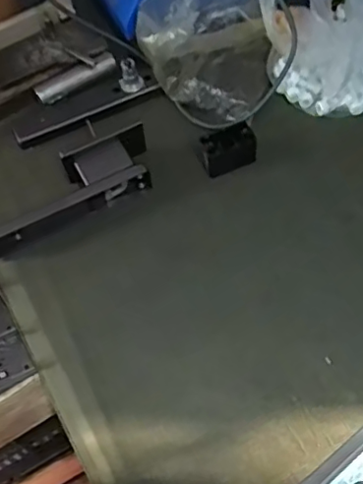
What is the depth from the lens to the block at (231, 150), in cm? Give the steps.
Edge pixels: (202, 159), (256, 139)
Real size across the view ≈ 5.7 cm
Apparent size = √((256 − 202)² + (159 − 139)²) = 58 px
Focal length ≈ 560 px
Distance from the camera = focal length × real size / apparent size = 560 × 5.7 / 58 = 55.0 cm
